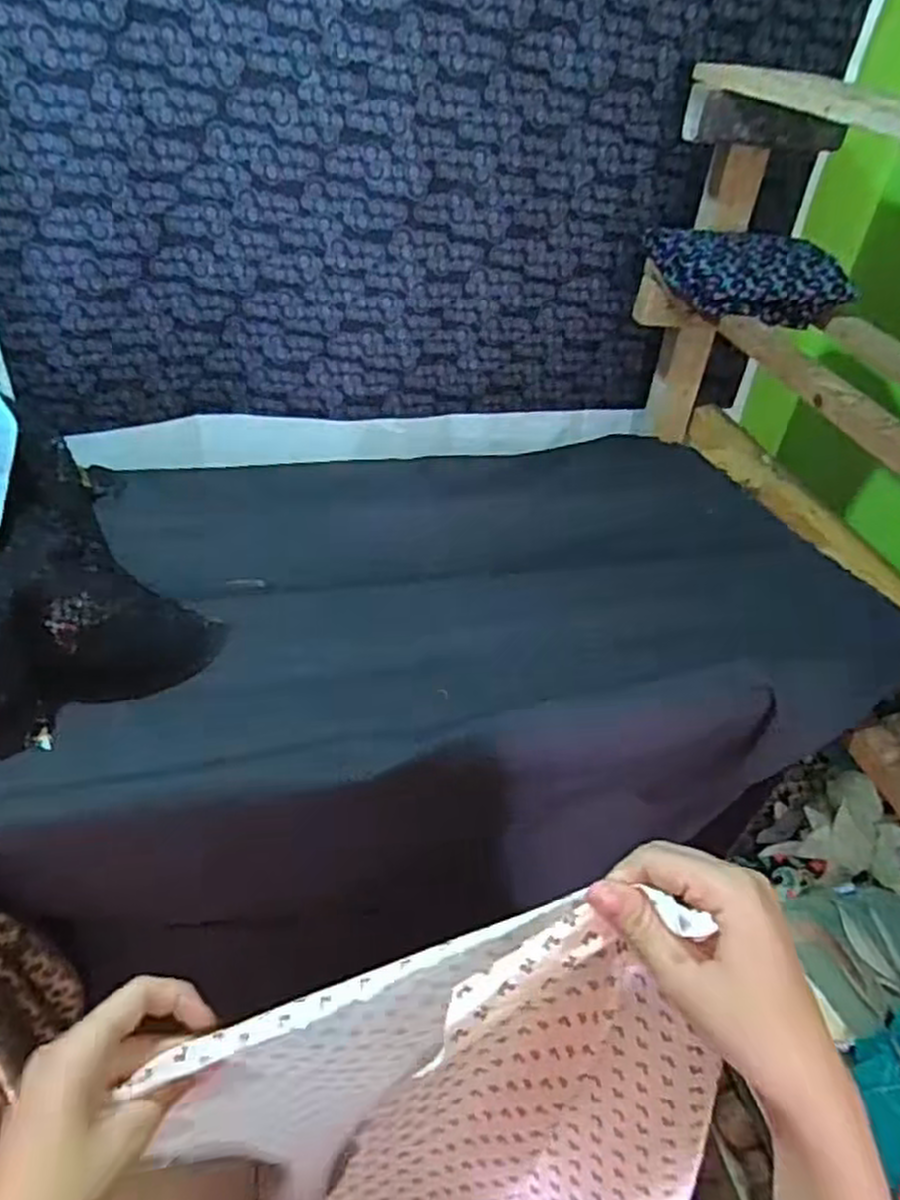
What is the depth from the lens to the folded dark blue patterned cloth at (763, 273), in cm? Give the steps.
Edges: (655, 269), (854, 289)
Physical span across the line of sight ≈ 24.3 cm
Span in the image = √((854 - 655)² + (289 - 269)²) = 200 px
Focal length ≈ 770 px
Distance from the camera = focal length × physical span / span in the image = 770 × 24.3 / 200 = 93.6 cm
